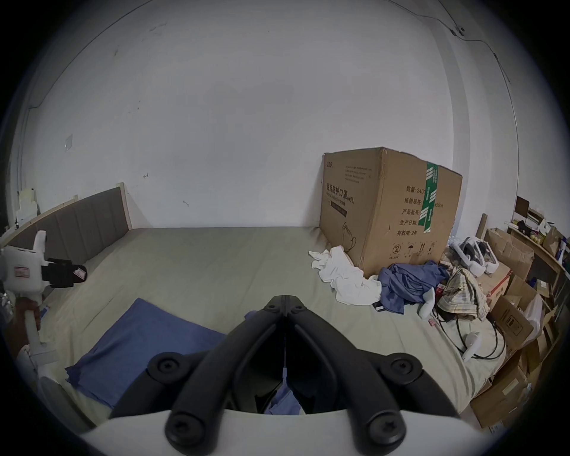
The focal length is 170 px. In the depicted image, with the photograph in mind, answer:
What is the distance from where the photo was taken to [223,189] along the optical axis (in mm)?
1027

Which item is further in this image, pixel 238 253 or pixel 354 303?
pixel 238 253

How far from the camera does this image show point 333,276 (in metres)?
0.588

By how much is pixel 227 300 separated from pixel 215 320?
89 millimetres

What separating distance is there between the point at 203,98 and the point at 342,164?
951 mm

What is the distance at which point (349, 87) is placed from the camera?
0.819 meters

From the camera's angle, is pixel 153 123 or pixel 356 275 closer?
pixel 356 275

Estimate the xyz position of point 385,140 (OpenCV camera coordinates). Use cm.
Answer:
(72.3, -63.7, 97.0)

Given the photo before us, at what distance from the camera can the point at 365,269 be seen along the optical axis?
1.910ft

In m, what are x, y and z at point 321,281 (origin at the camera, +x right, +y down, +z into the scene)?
(0.135, 0.197, 0.598)

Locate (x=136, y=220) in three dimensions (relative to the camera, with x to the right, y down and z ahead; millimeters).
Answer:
(-1195, -67, 1019)

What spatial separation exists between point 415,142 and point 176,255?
5.906 feet

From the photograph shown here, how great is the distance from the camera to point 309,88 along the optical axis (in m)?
0.822

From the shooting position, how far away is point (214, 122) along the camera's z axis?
85.9 centimetres

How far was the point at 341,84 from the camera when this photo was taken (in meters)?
0.812

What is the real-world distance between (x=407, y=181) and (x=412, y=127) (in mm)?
989

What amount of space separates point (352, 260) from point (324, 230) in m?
0.408

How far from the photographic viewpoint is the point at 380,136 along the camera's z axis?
3.142ft

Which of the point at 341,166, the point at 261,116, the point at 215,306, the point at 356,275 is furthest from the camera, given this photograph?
the point at 261,116

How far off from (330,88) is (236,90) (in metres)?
0.601

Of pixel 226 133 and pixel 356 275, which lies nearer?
pixel 356 275

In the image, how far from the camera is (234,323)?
0.407 meters

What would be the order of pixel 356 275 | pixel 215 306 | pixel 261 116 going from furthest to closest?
pixel 261 116 → pixel 356 275 → pixel 215 306
